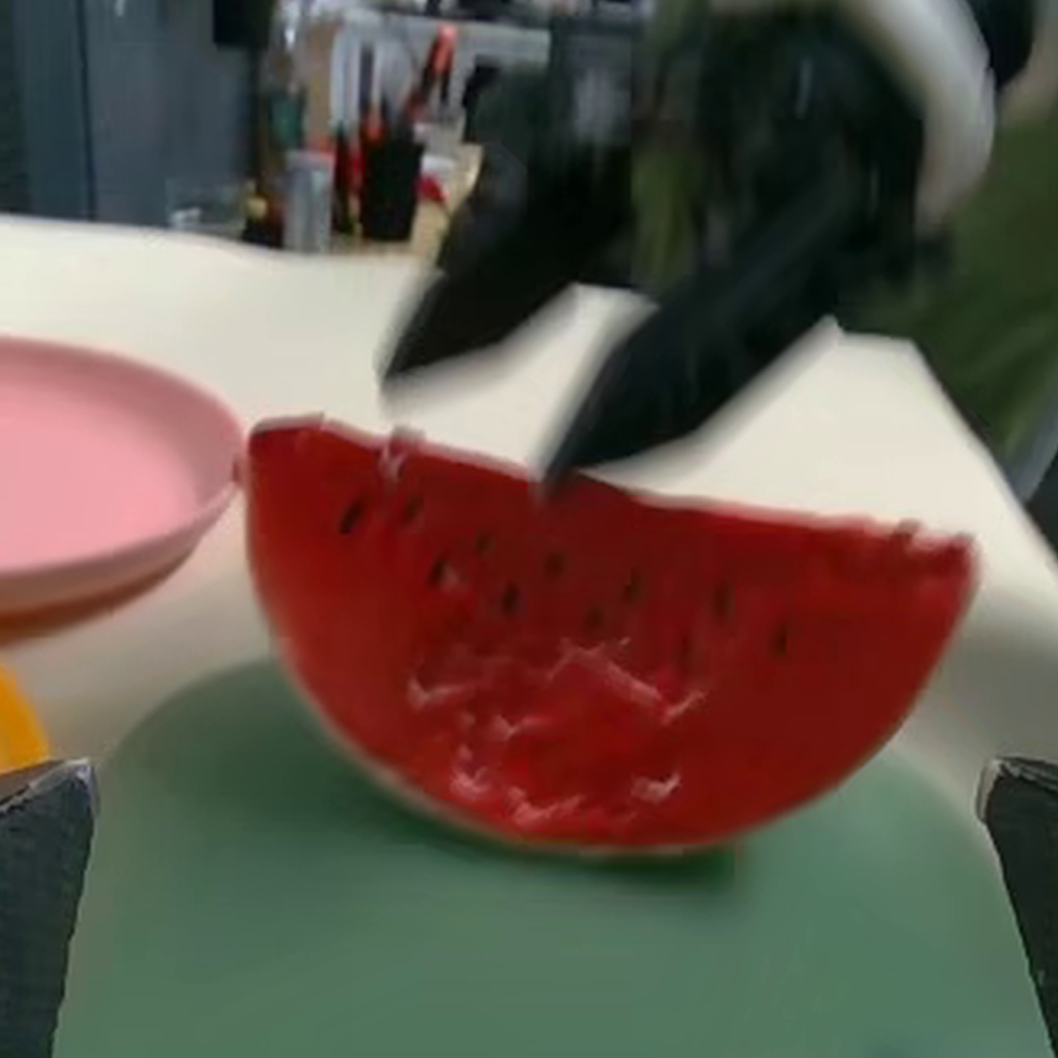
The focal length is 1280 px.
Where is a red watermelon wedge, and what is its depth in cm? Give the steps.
Pixel: (600, 671)
Opposite edges: (264, 603), (900, 719)
Span in pixels = √((900 − 264)² + (719 − 603)²) = 646 px
Real span ≈ 13.6 cm
Distance from the camera = focal length × real span / span in pixels = 1280 × 13.6 / 646 = 26.9 cm
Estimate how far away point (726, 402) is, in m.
0.227
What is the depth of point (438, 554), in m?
0.272
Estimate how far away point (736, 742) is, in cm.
26.8
